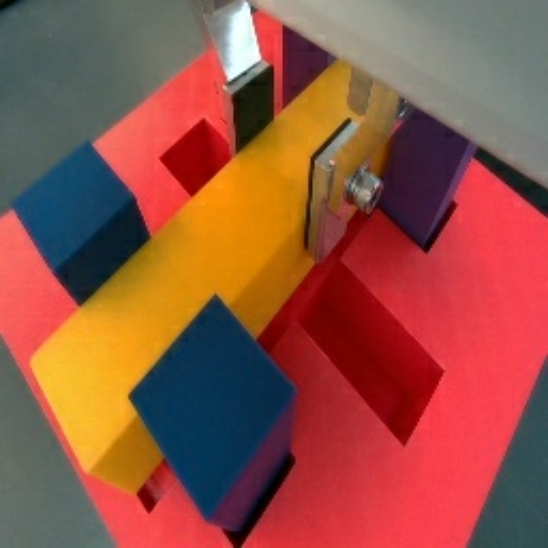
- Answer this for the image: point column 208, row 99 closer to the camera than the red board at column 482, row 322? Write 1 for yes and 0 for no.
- 0
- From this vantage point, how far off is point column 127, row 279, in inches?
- 4.5 in
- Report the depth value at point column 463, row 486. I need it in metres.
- 0.135 m
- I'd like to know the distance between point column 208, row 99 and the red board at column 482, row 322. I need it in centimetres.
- 17.7 cm
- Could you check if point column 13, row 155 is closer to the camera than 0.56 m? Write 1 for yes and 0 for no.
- 1
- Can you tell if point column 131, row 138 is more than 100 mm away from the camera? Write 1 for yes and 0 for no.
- 1
